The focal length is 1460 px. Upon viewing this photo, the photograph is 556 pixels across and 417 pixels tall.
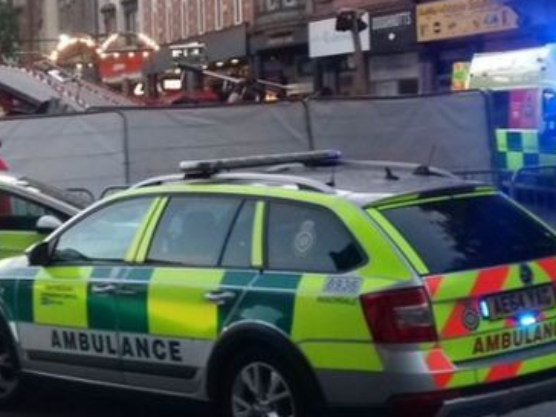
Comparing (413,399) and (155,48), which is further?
(155,48)

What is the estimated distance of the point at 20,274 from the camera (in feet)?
29.8

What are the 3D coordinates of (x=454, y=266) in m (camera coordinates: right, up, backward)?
(0.88, -0.29, -7.38)

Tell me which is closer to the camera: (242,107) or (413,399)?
(413,399)

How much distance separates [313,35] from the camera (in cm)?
3922

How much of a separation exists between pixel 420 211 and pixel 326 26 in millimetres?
31279

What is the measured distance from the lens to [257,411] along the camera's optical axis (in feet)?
25.1

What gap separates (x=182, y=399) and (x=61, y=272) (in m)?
1.26

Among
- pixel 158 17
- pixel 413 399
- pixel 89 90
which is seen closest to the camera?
pixel 413 399

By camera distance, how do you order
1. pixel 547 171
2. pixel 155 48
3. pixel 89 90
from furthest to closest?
pixel 155 48 → pixel 89 90 → pixel 547 171

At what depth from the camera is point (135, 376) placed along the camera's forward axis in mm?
8286

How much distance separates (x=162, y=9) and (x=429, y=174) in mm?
46232

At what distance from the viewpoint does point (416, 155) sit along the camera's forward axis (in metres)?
17.3

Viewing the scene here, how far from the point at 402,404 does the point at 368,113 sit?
10433 mm

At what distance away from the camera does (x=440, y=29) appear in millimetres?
34176

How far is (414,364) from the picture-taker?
708 cm

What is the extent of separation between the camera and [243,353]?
25.4ft

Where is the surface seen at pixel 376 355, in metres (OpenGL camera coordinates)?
(0.47, -0.70, -7.12)

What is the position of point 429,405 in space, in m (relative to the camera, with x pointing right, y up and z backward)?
(0.72, -0.94, -7.08)

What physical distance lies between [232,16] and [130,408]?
1462 inches

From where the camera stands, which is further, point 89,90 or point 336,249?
point 89,90

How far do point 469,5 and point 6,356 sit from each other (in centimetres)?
2514

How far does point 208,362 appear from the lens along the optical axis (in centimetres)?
783
